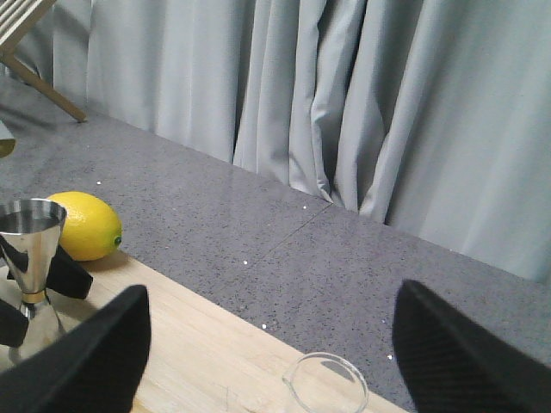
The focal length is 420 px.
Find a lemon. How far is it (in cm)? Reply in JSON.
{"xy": [92, 230], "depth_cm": 38.6}
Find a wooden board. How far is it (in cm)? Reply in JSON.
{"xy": [213, 363], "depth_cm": 33.2}
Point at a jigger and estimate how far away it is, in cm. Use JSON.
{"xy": [31, 223], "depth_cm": 28.6}
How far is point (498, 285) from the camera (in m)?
0.533
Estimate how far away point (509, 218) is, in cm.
54.7
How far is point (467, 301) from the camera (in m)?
0.493
